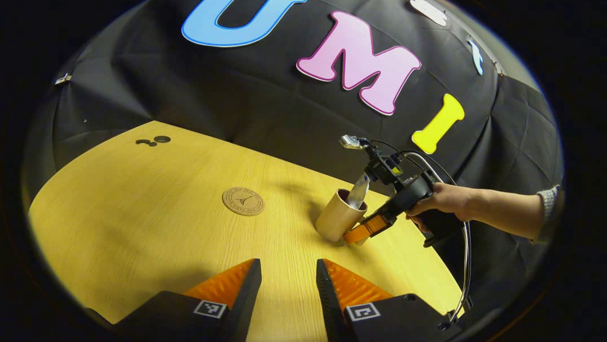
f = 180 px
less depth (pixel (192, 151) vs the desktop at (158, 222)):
the desktop at (158, 222)
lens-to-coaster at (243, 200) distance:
0.360 m
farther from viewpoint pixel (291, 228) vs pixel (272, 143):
pixel (272, 143)
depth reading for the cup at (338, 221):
0.348 m
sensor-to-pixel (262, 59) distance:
0.404 m
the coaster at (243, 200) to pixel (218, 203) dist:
0.060 m
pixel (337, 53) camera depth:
0.413 m
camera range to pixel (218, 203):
0.313 m
